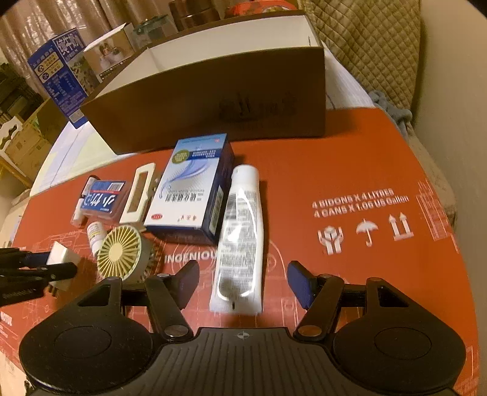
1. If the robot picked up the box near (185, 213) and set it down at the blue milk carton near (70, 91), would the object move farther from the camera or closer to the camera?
Farther.
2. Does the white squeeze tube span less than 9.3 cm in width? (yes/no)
Yes.
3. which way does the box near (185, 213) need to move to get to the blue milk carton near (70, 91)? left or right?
Left.
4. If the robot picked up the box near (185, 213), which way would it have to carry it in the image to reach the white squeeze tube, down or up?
Down.
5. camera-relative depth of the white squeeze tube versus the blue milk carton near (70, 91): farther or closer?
Closer.
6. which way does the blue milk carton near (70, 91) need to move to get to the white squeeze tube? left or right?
Right.
